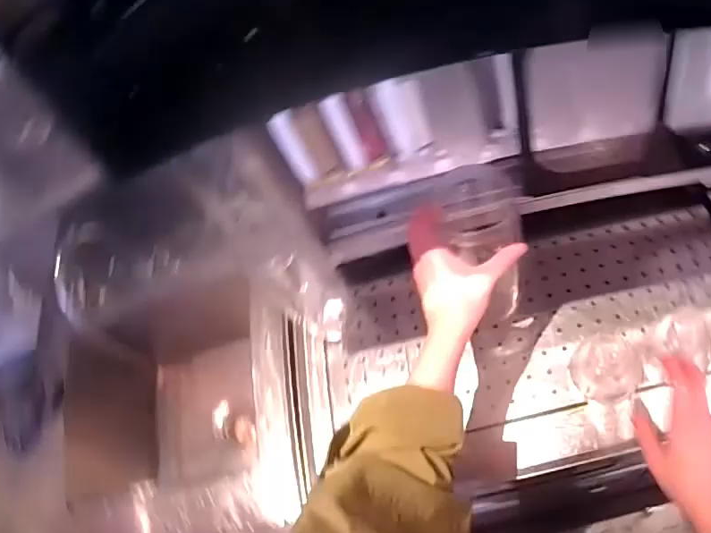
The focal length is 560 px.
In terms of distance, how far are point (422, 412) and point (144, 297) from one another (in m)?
0.674

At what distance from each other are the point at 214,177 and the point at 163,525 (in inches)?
20.87

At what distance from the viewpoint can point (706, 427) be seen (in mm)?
413

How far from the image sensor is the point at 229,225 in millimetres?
868

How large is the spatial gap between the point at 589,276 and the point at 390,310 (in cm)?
26.8

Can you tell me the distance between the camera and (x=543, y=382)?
2.037 ft

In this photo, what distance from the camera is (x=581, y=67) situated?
640 mm

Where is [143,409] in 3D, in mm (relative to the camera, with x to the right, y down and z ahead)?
(-494, 288, 1159)

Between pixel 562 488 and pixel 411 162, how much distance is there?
993 mm

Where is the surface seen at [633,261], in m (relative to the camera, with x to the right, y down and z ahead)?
(0.361, -0.015, 0.664)

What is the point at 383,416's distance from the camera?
0.442 metres

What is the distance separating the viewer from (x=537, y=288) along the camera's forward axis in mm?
692

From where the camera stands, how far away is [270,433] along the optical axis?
0.729 m

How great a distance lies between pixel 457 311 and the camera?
1.638ft

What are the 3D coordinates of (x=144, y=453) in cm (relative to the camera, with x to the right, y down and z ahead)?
(-47.0, 35.9, 107.2)

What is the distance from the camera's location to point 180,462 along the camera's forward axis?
1078mm
